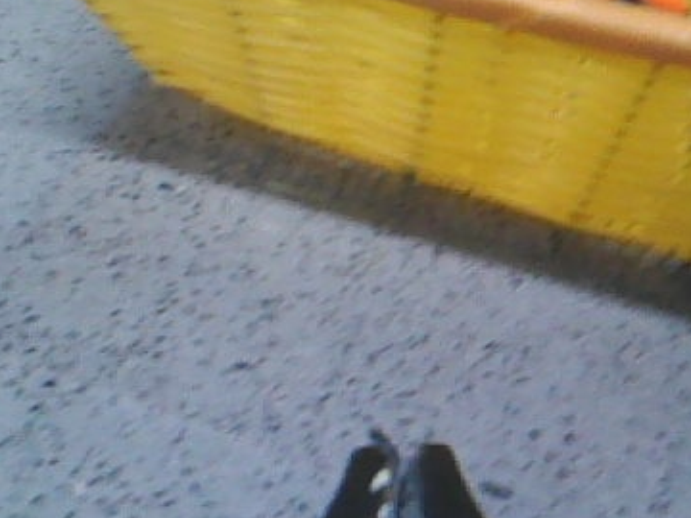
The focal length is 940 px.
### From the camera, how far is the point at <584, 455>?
0.190m.

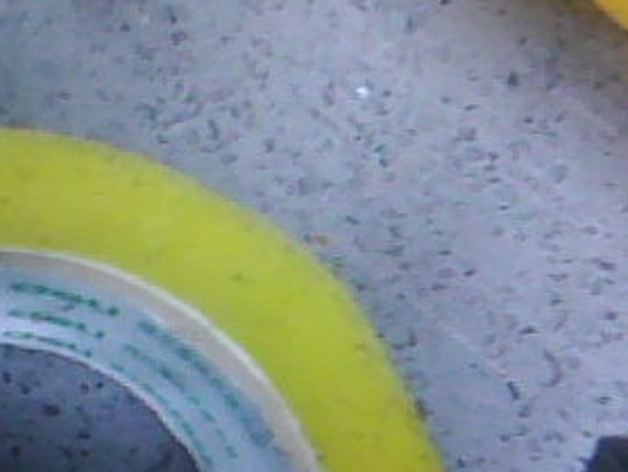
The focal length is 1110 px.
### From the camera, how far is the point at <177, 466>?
0.170m.

